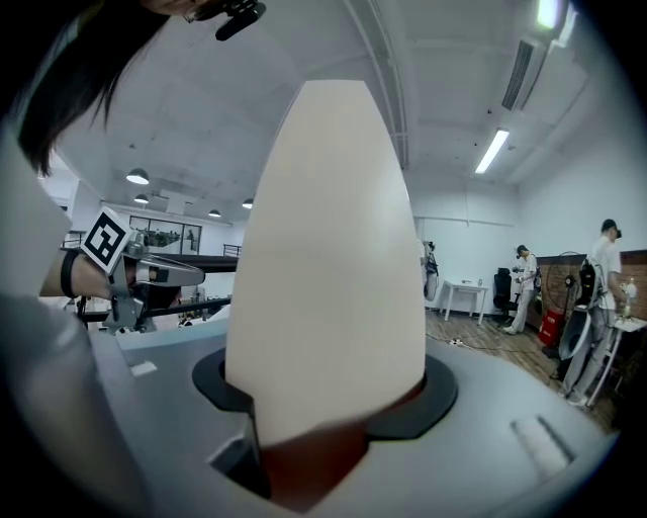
Point (254,158) or point (448,261): which one is nearer the camera?
A: point (448,261)
B: point (254,158)
A

Estimate the distance that separates point (450,242) and point (186,259).
A: 4.1 m
B: 6.1 m
A

Range to point (459,305)?
A: 2.6 m
B: 4.0 m
C: 6.1 m
A

Which is at less depth: point (450,242) or point (410,194)?
A: point (450,242)
B: point (410,194)
A

In this image, which is closer: point (426,179) or point (186,259)?
A: point (186,259)
B: point (426,179)
A

How long would a straight line from point (410,194) to point (426,179) be?
A: 0.8 m
B: 0.6 m
C: 0.4 m
B

Point (459,305) from point (254,158), distance?
A: 3.1 m
B: 12.8 m
C: 6.3 m
D: 1.6 m
C

